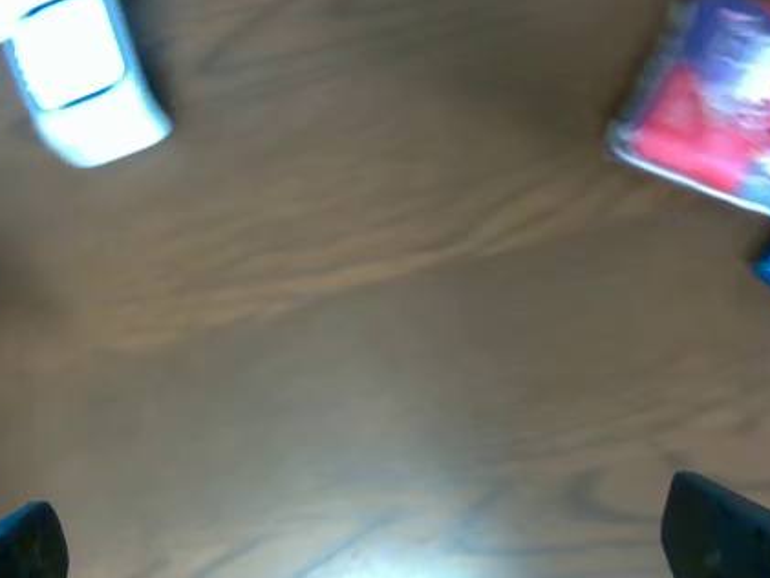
> Depth to the purple-pink packet seen at x=747, y=103, please. Answer in centimeters. Just the number.
40
> The purple-pink packet seen at x=747, y=103 is the target. How far do I shift sideways and vertically to align, in centimeters?
27 right, then 4 up
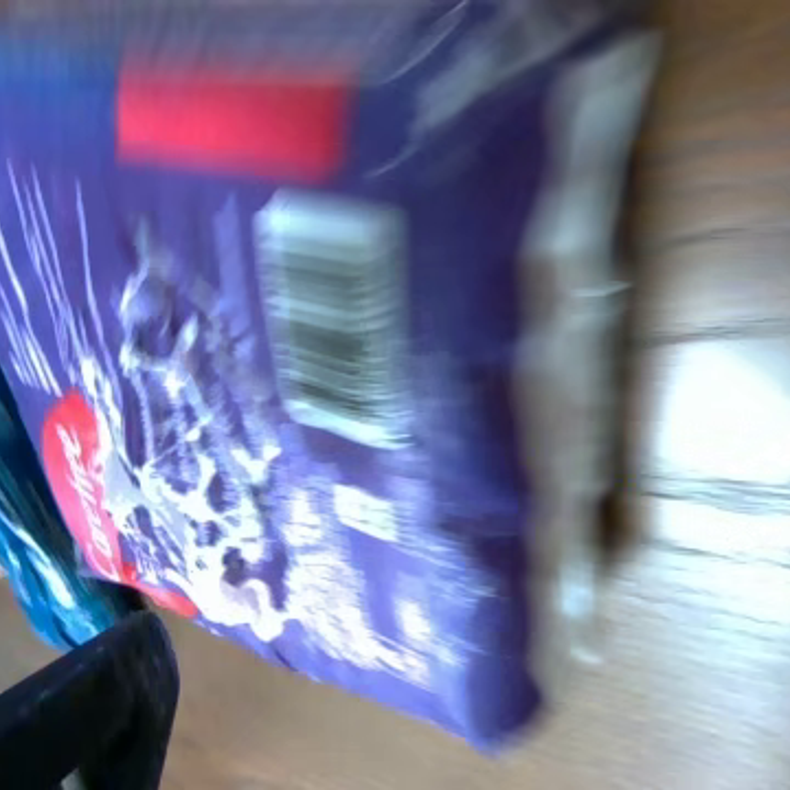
> Depth to the white barcode, please. Answer in centimeters. Just the number.
10
> The purple package is the target. How far do I shift sideways and vertically to align, in centimeters?
4 left, then 2 up
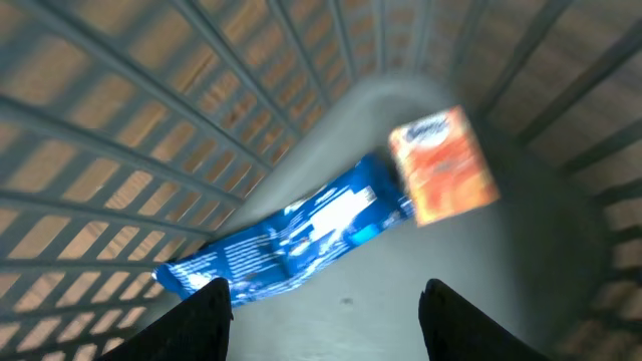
> Depth to the long blue wrapper, please. Answer in centimeters. Just the number.
25
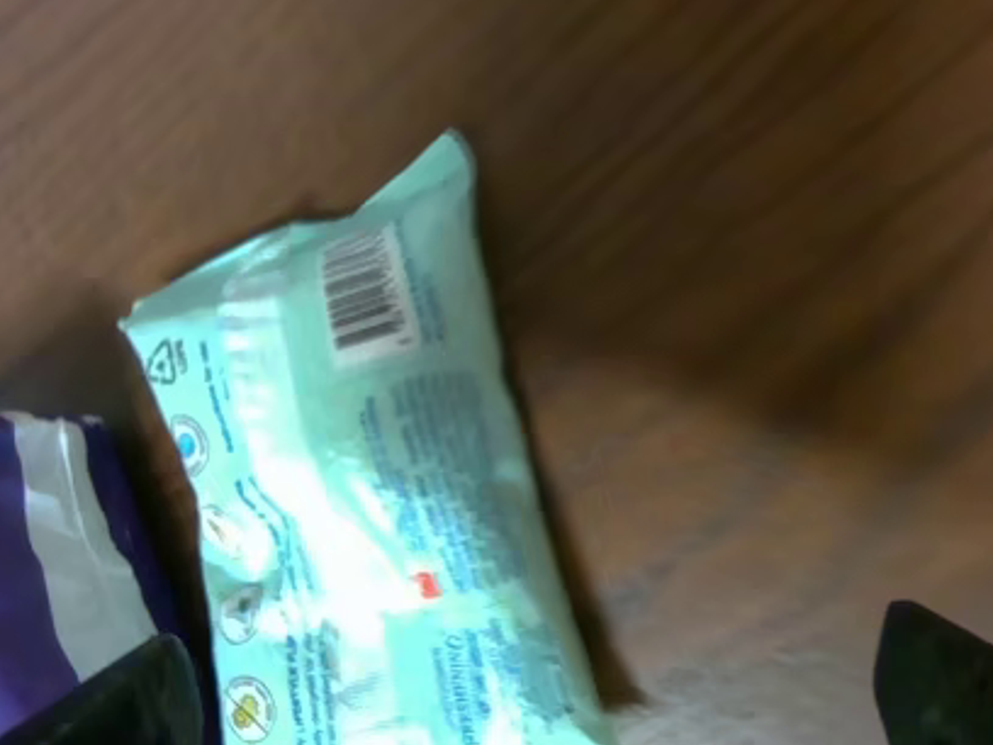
> Depth to the green packet, please. Answer in centimeters. Just the number.
14
